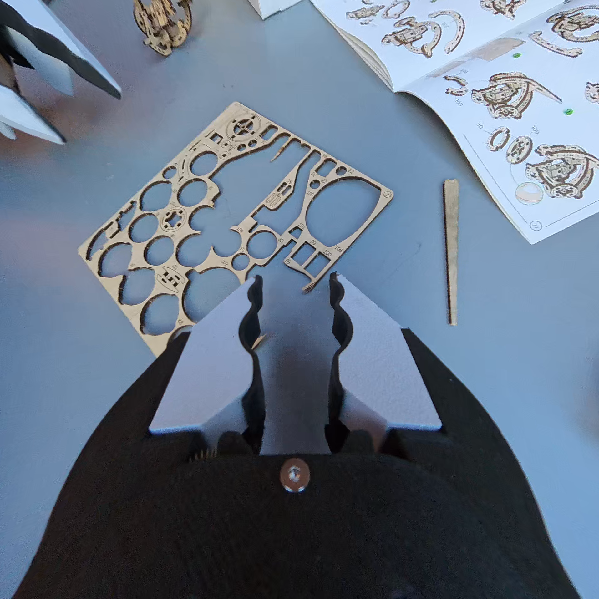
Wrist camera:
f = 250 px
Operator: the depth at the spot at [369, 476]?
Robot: The camera is 5.0 centimetres from the spot at [369, 476].
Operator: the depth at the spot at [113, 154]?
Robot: The camera is 22.8 centimetres from the spot at [113, 154].
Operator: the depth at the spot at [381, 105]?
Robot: The camera is 19.3 centimetres from the spot at [381, 105].
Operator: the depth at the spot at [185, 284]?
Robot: The camera is 17.6 centimetres from the spot at [185, 284].
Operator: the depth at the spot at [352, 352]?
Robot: The camera is 8.4 centimetres from the spot at [352, 352].
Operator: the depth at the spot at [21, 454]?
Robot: The camera is 16.5 centimetres from the spot at [21, 454].
